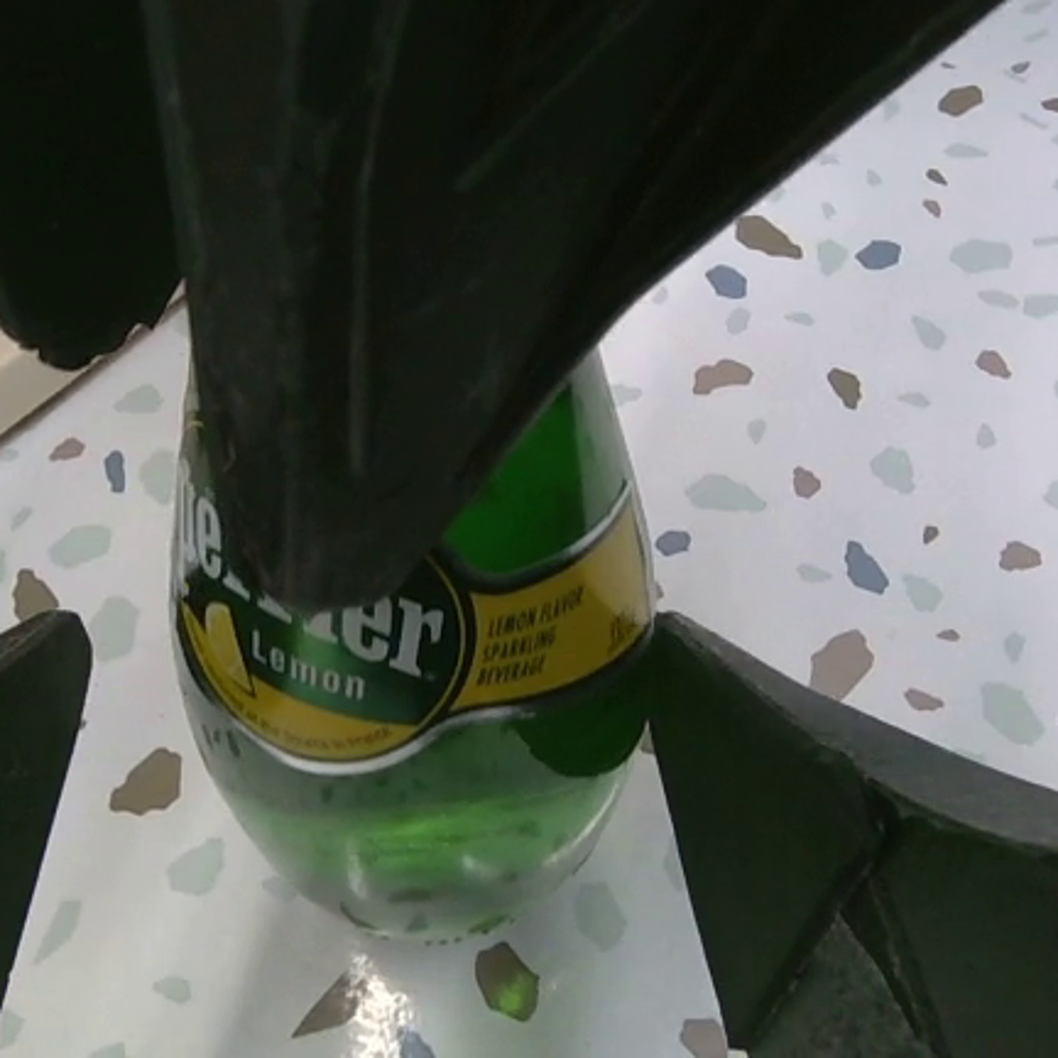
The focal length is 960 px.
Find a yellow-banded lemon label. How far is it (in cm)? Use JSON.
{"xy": [353, 684], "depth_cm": 9.6}
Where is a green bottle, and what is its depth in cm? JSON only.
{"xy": [417, 750], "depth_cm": 10.2}
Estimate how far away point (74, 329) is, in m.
0.080
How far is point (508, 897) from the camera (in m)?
0.136
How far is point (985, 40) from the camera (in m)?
0.373
